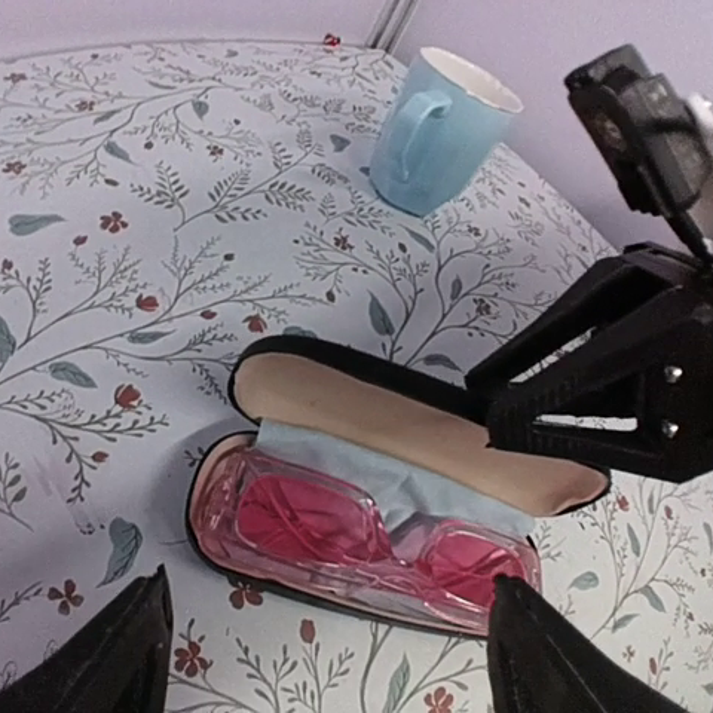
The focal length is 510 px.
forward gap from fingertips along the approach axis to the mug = 262 mm
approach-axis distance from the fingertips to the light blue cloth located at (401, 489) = 90 mm
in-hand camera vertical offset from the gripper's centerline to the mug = Up by 98 mm
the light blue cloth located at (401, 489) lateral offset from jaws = Right by 29 mm
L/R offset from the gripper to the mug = Right by 77 mm
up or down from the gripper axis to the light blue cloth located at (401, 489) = Down
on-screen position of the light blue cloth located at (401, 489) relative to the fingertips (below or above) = Above
